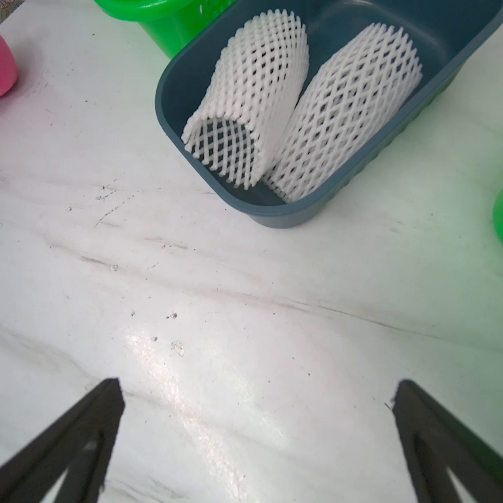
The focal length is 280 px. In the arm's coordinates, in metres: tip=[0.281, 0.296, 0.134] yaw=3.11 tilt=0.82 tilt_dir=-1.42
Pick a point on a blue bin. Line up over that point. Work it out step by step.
Blue bin: at (168, 107)
Where the gripper would land: (290, 372)
Offset right in the picture ≈ -0.085 m
Offset up in the picture ≈ 0.183 m
Picture right, in the arm's axes = (cos(yaw), sin(yaw)) = (cos(3.11), sin(3.11)) = (-1.000, 0.032)
Picture up, in the arm's axes = (-sin(yaw), cos(yaw)) = (-0.032, -1.000)
Move = offset right × picture right + offset up × picture up = -0.085 × (-1.000, 0.032) + 0.183 × (-0.032, -1.000) = (0.079, -0.186) m
Goal = tip + move = (0.281, 0.296) + (0.079, -0.186) = (0.360, 0.110) m
Length of the move = √(0.079² + (-0.186)²) = 0.202 m
Lined up before moving (within 0.02 m)? 0.202 ≥ 0.02, so no
